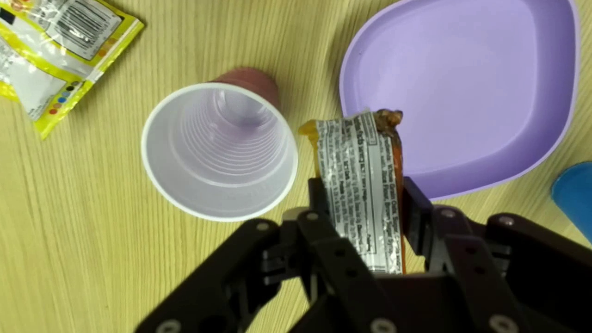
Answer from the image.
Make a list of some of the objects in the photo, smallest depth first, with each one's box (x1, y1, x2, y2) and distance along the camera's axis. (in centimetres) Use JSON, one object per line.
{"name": "yellow snack bag", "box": [0, 0, 144, 139], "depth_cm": 25.1}
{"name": "clear plastic cup", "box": [142, 68, 297, 222], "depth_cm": 27.4}
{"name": "purple plastic plate", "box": [340, 0, 580, 200], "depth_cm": 30.1}

